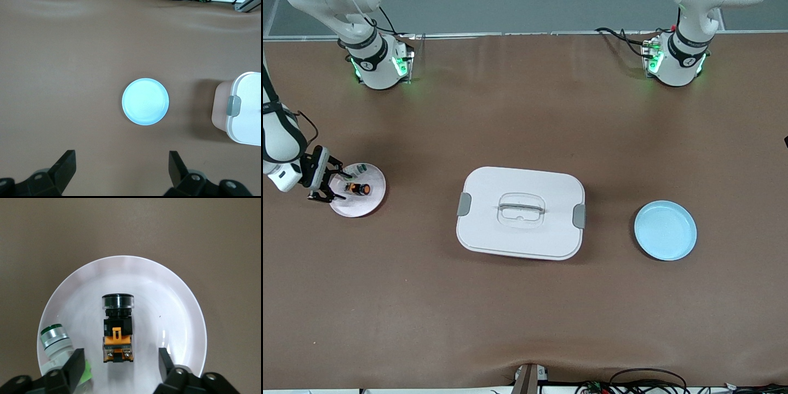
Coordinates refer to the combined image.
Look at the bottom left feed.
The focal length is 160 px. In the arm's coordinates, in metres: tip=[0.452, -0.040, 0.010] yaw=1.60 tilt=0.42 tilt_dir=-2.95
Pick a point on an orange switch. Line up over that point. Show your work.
Orange switch: at (118, 328)
Spot straight below the gripper: (120, 354)
Offset right in the picture ≈ 0.000 m
Offset up in the picture ≈ 0.024 m
Picture right, in the arm's axes = (cos(yaw), sin(yaw)) = (cos(1.60), sin(1.60)) = (-0.029, 1.000)
Picture up, in the arm's axes = (-sin(yaw), cos(yaw)) = (-1.000, -0.029)
Move = offset right × picture right + offset up × picture up = 0.000 × (-0.029, 1.000) + 0.024 × (-1.000, -0.029) = (-0.024, -0.001) m
Target = tip + move = (0.452, -0.040) + (-0.024, -0.001) = (0.428, -0.041) m
Length of the move = √((-0.024)² + (-0.001)²) = 0.024 m
Lined up already (within 0.02 m)? 0.024 ≥ 0.02, so no
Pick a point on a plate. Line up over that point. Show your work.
Plate: at (171, 304)
Spot straight below the gripper: (120, 354)
Offset right in the picture ≈ 0.060 m
Offset up in the picture ≈ 0.054 m
Picture right, in the arm's axes = (cos(yaw), sin(yaw)) = (cos(1.60), sin(1.60)) = (-0.029, 1.000)
Picture up, in the arm's axes = (-sin(yaw), cos(yaw)) = (-1.000, -0.029)
Move = offset right × picture right + offset up × picture up = 0.060 × (-0.029, 1.000) + 0.054 × (-1.000, -0.029) = (-0.056, 0.058) m
Target = tip + move = (0.452, -0.040) + (-0.056, 0.058) = (0.396, 0.018) m
Length of the move = √((-0.056)² + 0.058²) = 0.081 m
Lined up already (within 0.02 m)? 0.081 ≥ 0.02, so no
